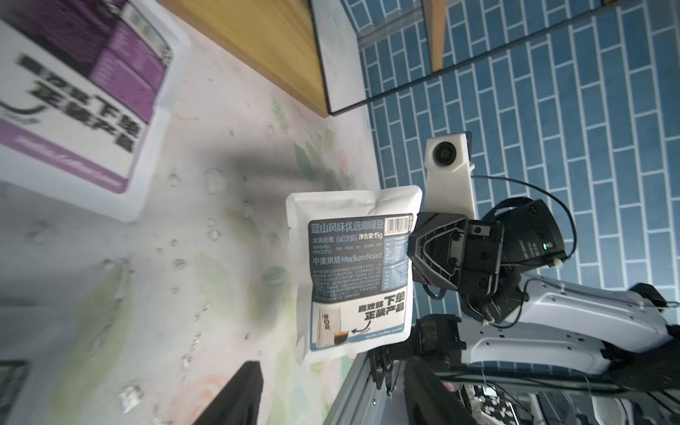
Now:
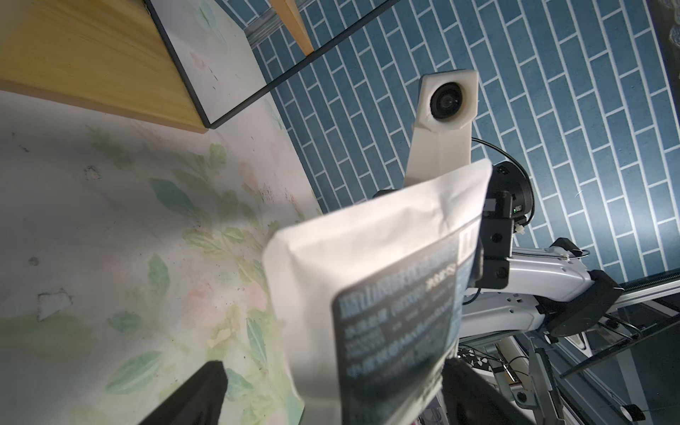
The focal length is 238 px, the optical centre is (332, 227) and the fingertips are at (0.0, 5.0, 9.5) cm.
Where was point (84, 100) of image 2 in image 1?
[276, 77]
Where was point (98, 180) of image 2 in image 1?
[272, 136]
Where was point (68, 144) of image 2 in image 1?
[264, 106]
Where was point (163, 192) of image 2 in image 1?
[299, 157]
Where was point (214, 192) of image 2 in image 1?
[324, 167]
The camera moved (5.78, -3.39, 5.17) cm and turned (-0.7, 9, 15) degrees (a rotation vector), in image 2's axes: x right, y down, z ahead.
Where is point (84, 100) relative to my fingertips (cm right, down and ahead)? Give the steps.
Match in image 1: (276, 77)
Lens distortion: small
Without the rotation = (276, 77) rotated by (0.7, -9, -15) degrees = (193, 89)
Parallax in x = 193 − 84 = 109 px
Pixels from centre = 193 − 332 = -139 px
Depth = (focal length × move right − pixels from centre × move ahead) ÷ parallax = (238 × 5.78 − (-139) × 5.17) ÷ 109 = (1375.64 − (-718.63)) ÷ 109 = 2094.27 ÷ 109 = 19.2 cm
Right of the camera ≈ -20.0 cm
Down from the camera ≈ -9.6 cm
Offset = (right, down, depth) − fingertips = (-20.0, -9.6, 19.2) − (0.0, 5.0, 9.5) = (-20.0, -14.6, 9.7) cm
Between the fingers? no
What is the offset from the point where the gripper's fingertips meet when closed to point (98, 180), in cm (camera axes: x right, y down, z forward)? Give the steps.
Match in image 1: (272, 136)
Lens distortion: small
Without the rotation = (272, 136) rotated by (0.7, -9, -15) degrees = (206, 152)
Parallax in x = 206 − 98 = 108 px
Pixels from centre = 206 − 332 = -126 px
Depth = (focal length × move right − pixels from centre × move ahead) ÷ parallax = (238 × 5.78 − (-126) × 5.17) ÷ 108 = (1375.64 − (-651.42)) ÷ 108 = 2027.06 ÷ 108 = 18.8 cm
Right of the camera ≈ -18.5 cm
Down from the camera ≈ -3.5 cm
Offset = (right, down, depth) − fingertips = (-18.5, -3.5, 18.8) − (0.0, 5.0, 9.5) = (-18.5, -8.5, 9.3) cm
Between the fingers? no
